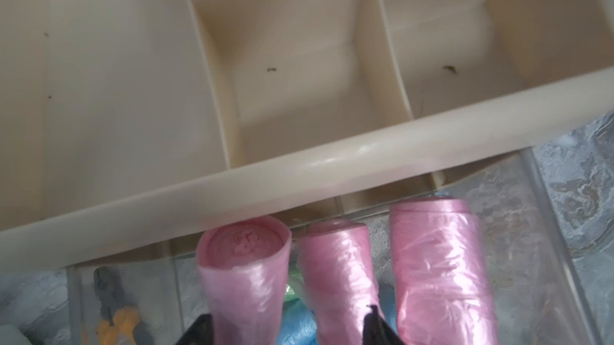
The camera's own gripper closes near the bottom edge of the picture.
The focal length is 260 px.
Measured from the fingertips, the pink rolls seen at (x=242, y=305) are 0.9 inches away.
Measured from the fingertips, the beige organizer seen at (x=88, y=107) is 4.6 inches away.
